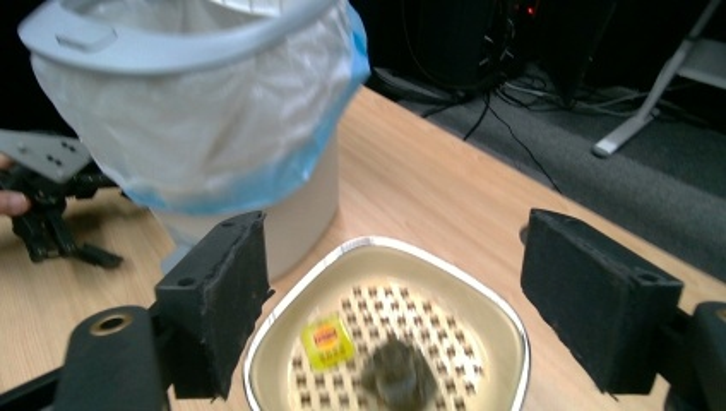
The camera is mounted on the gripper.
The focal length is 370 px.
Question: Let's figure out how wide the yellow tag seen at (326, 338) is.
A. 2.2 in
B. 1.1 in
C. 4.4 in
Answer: B

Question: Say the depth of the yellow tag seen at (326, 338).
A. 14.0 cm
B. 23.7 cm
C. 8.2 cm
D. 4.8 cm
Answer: B

